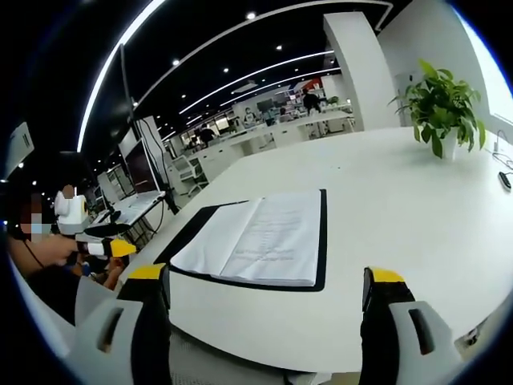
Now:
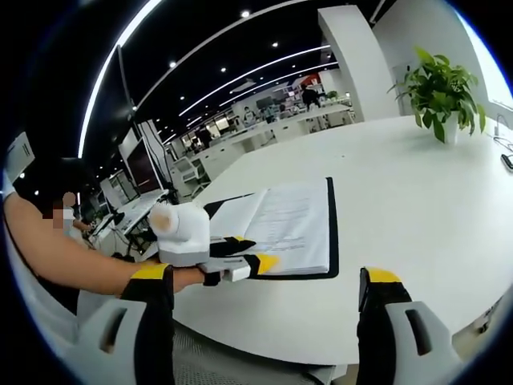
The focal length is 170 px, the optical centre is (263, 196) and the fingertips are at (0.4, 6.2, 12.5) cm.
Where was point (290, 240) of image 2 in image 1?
[280, 251]
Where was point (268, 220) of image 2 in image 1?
[261, 230]
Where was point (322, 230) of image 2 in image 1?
[312, 244]
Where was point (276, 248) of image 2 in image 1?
[267, 258]
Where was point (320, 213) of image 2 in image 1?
[311, 227]
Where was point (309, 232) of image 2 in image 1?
[298, 245]
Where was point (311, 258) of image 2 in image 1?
[299, 271]
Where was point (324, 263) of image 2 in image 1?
[310, 277]
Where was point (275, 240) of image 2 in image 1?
[266, 250]
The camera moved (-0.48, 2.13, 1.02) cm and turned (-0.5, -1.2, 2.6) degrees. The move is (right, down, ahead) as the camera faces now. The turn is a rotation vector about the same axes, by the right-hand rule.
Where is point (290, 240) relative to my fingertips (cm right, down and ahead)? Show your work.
Same point in image 1: (280, 251)
Lens distortion: small
With the camera's turn undone = (280, 251) rotated by (0.5, 1.2, -2.6) degrees = (286, 249)
Disparity in y = 249 - 240 = 9 px, too small to triangulate
Depth by eye ≈ 30.0 cm
Right of the camera ≈ 4.9 cm
Down from the camera ≈ 8.0 cm
From the fingertips = (right, down, depth) - fingertips = (4.9, 8.0, 30.0) - (0.4, 6.2, 12.5) = (4.5, 1.8, 17.5) cm
If I closed now, would that point be between the fingertips? no
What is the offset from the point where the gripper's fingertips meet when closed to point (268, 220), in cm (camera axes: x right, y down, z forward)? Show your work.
Same point in image 1: (261, 230)
Lens distortion: small
With the camera's turn undone = (261, 230) rotated by (0.5, 1.2, -2.6) degrees = (266, 228)
Disparity in y = 228 - 220 = 8 px, too small to triangulate
Depth by eye ≈ 38.4 cm
Right of the camera = (x - centre x) · depth / focal length = (268 - 263) · 38.4 / 170 = 1.1 cm
Down from the camera = (y - centre y) · depth / focal length = (220 - 196) · 38.4 / 170 = 5.4 cm
From the fingertips = (right, down, depth) - fingertips = (1.1, 5.4, 38.4) - (0.4, 6.2, 12.5) = (0.7, -0.8, 25.9) cm
If I closed now, would that point be between the fingertips? no
